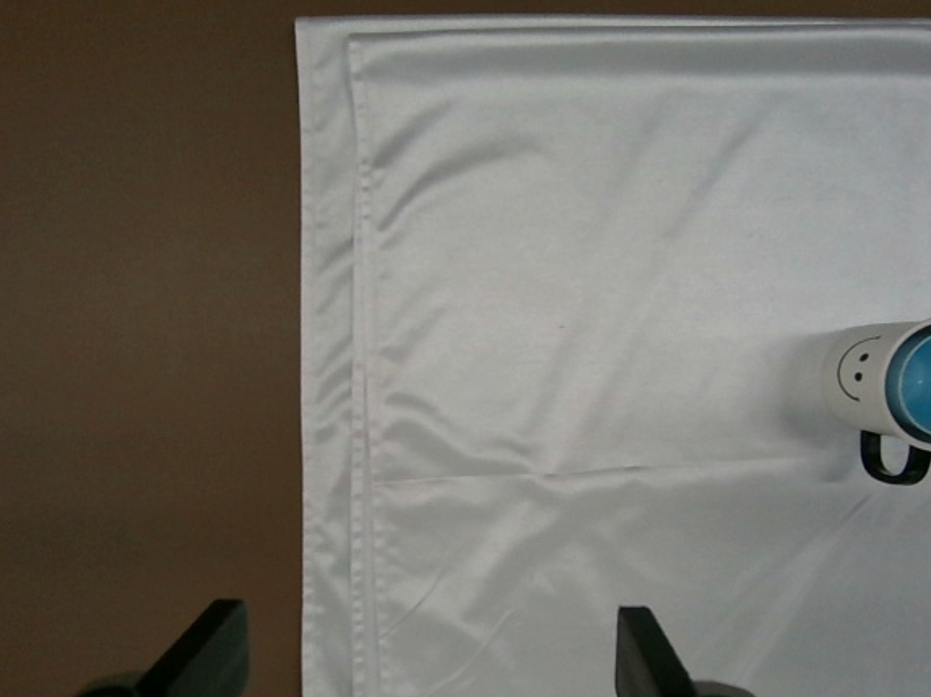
The forward distance from the fingertips along the tool axis to the mug is 276 millimetres.
From the fingertips, the distance to the cloth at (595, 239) comes to 411 millimetres.
Measured in the wrist cam image, the mug's vertical distance from the end effector's aim line is 49 millimetres up.
